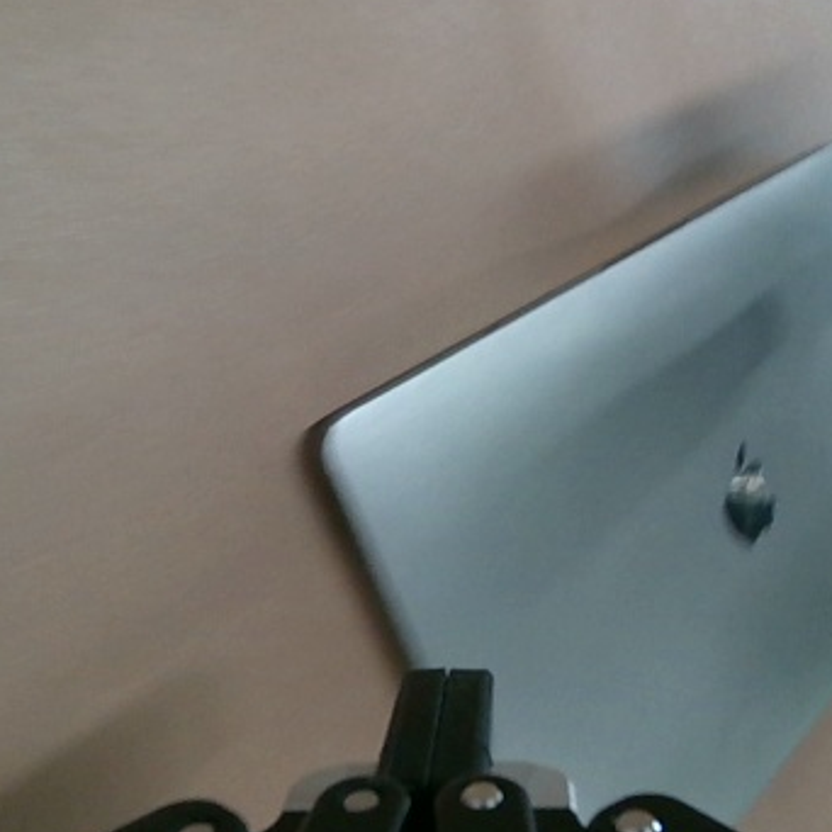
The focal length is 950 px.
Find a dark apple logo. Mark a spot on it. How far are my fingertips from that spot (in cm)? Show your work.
Where the fingertips would meet: at (447, 724), depth ~ 16.4 cm
Dark apple logo: at (750, 502), depth ~ 37.7 cm
Forward = object depth - fingertip depth = 37.7 - 16.4 = 21.3 cm
Right of the fingertips ~ 10.8 cm
Down from the fingertips ~ -0.9 cm
Distance = sqrt(forward**2 + right**2 + down**2) = sqrt(21.3**2 + 10.8**2 + (-0.9)**2) = 23.9 cm
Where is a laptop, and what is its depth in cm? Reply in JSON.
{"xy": [653, 502], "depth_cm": 33.8}
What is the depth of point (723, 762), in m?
0.36
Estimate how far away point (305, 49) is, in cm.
26.4
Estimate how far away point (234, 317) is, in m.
0.24
